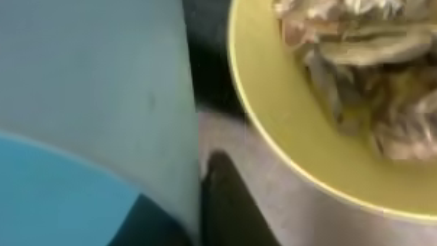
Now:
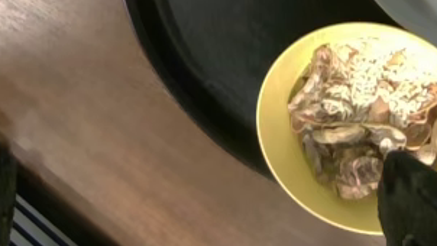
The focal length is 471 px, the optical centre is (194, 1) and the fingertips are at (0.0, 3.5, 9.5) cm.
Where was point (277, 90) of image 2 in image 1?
out of view
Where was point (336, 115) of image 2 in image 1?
[369, 13]
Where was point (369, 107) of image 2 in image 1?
out of view
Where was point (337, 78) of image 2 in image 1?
out of view
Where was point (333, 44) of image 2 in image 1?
out of view
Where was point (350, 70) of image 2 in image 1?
out of view
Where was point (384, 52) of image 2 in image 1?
out of view
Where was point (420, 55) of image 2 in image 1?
out of view
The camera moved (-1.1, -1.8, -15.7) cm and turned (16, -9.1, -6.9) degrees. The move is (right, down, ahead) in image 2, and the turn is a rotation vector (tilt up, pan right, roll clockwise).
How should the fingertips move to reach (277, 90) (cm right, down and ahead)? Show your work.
Same point in image 1: out of view, so can't triangulate
Depth by eye ~ 29.0 cm
Right of the camera = (x - centre x) * depth / focal length = (277 - 194) * 29.0 / 471 = 5.1 cm
Down from the camera = (y - centre y) * depth / focal length = (90 - 1) * 29.0 / 471 = 5.5 cm
Offset = (right, down, depth) - fingertips = (5.1, 5.5, 29.0) - (0.0, 3.5, 9.5) = (5.1, 2.0, 19.5) cm
Between the fingers? no
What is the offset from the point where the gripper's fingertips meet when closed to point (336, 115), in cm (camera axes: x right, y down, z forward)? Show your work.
Same point in image 1: (369, 13)
Lens distortion: small
Without the rotation = (369, 13) rotated by (-16, 9.1, 6.9) degrees = (462, 185)
Parallax in x = 462 - 336 = 126 px
Pixels from centre = 462 - 194 = 268 px
Depth = (focal length * move right - pixels from centre * move ahead) / parallax = (471 * (-1.1) - 268 * (-15.7)) / 126 = (-518.1 - (-4207.6)) / 126 = 3689.5 / 126 = 29.3 cm
Right of the camera = (x - centre x) * depth / focal length = (336 - 194) * 29.3 / 471 = 8.8 cm
Down from the camera = (y - centre y) * depth / focal length = (115 - 1) * 29.3 / 471 = 7.1 cm
Offset = (right, down, depth) - fingertips = (8.8, 7.1, 29.3) - (0.0, 3.5, 9.5) = (8.8, 3.6, 19.8) cm
Between the fingers? no
